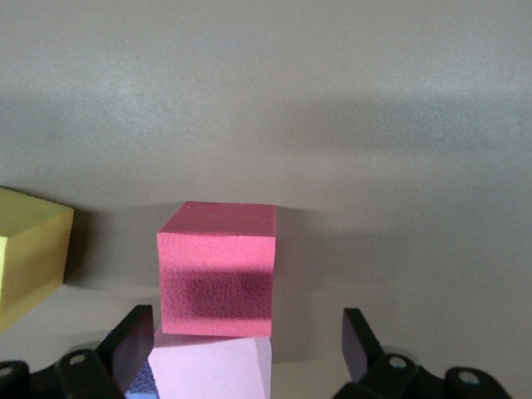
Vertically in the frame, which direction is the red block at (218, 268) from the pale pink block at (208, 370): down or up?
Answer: up
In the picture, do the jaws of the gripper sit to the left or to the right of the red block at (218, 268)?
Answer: right
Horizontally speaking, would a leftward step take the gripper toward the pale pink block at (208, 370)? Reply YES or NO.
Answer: YES
